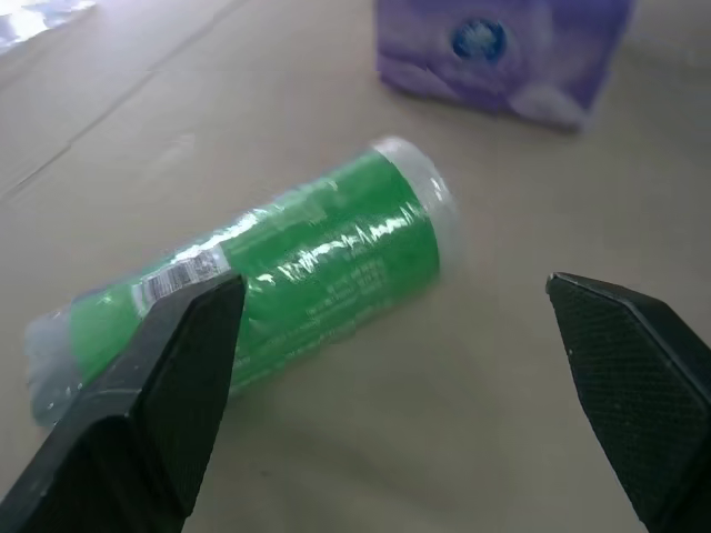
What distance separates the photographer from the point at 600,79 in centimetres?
18.4

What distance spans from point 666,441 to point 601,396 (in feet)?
0.06

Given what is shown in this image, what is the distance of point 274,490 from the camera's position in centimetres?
12.2

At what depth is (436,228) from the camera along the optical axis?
14.2 centimetres

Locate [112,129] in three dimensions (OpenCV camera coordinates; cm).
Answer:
(-13.9, -8.0, 24.8)

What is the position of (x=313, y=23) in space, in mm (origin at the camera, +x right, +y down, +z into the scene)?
(-27, -157, 279)

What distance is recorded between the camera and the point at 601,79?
184mm

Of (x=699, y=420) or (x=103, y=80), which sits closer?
(x=699, y=420)

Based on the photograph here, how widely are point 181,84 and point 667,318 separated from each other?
0.28m

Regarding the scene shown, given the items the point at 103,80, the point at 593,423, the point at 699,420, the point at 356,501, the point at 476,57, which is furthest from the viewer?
the point at 103,80

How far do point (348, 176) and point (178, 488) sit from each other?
4.16 inches

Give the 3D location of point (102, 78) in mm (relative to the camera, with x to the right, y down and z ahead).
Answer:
(-164, -123, 280)

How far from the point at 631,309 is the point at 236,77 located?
251 mm

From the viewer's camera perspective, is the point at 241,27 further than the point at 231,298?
Yes

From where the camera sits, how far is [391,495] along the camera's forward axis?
0.12m

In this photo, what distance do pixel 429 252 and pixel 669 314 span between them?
0.08 meters

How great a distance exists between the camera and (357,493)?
0.12 metres

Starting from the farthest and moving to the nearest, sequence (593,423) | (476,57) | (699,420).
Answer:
(476,57)
(593,423)
(699,420)

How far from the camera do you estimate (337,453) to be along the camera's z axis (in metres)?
0.13

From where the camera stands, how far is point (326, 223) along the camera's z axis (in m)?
0.14

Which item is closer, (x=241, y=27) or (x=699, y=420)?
(x=699, y=420)

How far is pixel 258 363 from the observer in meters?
0.14

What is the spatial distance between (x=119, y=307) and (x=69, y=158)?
15.7cm
